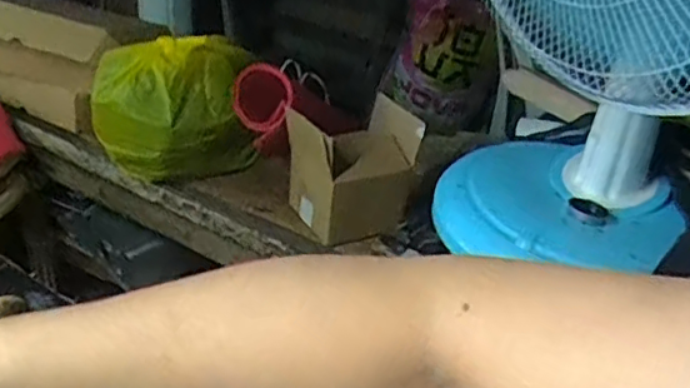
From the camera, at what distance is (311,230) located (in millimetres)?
1056

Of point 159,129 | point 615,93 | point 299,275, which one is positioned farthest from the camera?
point 159,129

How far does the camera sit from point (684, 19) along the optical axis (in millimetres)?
471

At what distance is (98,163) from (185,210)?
0.201 metres

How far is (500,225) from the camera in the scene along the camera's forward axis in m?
0.688

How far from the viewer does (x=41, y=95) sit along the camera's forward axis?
4.291 feet

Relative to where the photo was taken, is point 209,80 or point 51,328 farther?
point 209,80

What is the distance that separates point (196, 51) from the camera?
110.8 centimetres

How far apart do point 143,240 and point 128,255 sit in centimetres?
6.5

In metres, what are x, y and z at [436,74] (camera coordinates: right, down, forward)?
(0.285, -0.370, 2.233)

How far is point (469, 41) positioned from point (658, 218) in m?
1.436

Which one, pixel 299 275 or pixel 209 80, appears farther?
pixel 209 80

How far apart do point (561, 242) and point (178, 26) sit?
1816 millimetres

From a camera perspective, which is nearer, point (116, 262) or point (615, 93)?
point (615, 93)

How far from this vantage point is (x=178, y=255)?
1.203 m

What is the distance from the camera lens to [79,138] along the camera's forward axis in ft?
4.117

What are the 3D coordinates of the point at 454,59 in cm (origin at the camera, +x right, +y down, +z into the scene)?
(32.8, -40.3, 216.3)

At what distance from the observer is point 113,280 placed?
137.5cm

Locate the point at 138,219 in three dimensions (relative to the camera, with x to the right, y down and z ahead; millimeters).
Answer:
(-349, 43, 1215)

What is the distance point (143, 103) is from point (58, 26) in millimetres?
271

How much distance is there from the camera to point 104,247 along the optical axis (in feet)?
4.384

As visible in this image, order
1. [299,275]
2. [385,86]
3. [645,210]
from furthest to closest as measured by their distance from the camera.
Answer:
[385,86]
[645,210]
[299,275]

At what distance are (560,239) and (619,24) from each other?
23.2 centimetres
